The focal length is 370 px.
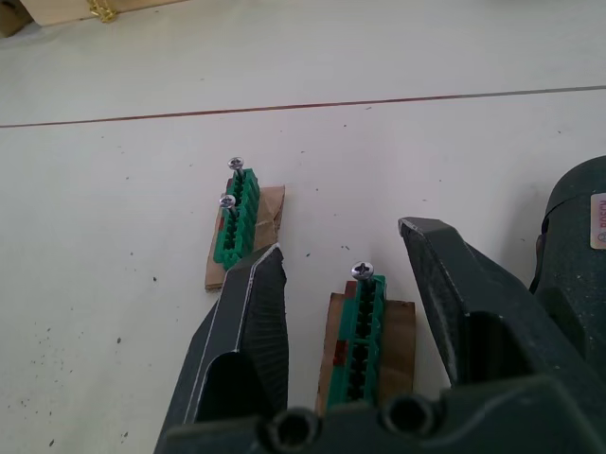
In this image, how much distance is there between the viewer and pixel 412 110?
0.591ft

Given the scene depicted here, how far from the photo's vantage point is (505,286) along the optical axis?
69 mm

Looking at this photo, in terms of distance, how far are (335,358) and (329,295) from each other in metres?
0.027

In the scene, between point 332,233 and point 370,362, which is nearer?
point 370,362

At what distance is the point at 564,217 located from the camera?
0.110 metres

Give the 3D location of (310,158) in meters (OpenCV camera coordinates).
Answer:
(0.003, -0.031, 0.173)

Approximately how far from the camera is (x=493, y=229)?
5.27 inches

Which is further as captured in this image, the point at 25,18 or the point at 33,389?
the point at 25,18

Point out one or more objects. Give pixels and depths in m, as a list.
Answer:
- small green terminal strip (358, 315): 0.111 m

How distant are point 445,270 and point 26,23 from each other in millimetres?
565

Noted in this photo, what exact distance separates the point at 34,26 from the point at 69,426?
47.1 cm

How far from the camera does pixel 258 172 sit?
177mm

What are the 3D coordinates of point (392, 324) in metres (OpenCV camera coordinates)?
(0.028, 0.031, 0.115)

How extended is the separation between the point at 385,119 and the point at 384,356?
0.113 meters

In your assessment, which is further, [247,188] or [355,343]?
[247,188]

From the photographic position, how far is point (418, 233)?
3.69 inches

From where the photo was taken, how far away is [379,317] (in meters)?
0.111

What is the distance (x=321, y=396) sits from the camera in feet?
0.352
